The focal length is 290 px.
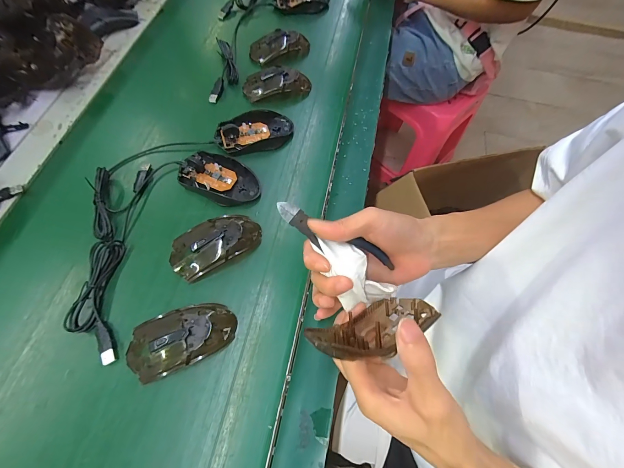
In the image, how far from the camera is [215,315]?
1.024 ft

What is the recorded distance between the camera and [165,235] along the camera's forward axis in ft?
1.199

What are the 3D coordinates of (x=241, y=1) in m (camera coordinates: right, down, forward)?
(-0.138, -0.456, 0.559)

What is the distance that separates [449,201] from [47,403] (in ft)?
4.074

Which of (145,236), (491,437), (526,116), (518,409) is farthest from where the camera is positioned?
(526,116)

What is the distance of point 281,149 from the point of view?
434 mm

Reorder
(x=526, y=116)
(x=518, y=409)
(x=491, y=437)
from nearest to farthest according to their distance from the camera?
(x=518, y=409) < (x=491, y=437) < (x=526, y=116)

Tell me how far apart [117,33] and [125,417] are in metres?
0.614

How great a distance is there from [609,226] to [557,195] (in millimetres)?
44

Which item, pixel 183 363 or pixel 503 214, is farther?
pixel 503 214

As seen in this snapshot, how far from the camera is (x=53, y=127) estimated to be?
429 mm

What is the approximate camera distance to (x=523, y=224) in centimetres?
27.5

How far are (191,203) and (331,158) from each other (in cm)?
21.3

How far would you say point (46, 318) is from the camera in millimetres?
317

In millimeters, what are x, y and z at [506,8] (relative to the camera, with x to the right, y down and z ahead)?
(393, -454, 576)

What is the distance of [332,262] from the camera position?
0.866 feet

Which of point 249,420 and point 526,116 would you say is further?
point 526,116

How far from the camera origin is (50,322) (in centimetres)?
31.5

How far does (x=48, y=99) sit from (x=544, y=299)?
0.717 m

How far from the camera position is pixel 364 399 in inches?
8.69

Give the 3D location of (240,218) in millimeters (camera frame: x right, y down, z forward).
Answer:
(-91, -20, 364)

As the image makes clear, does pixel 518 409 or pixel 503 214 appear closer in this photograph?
pixel 518 409

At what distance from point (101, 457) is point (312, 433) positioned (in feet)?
0.661
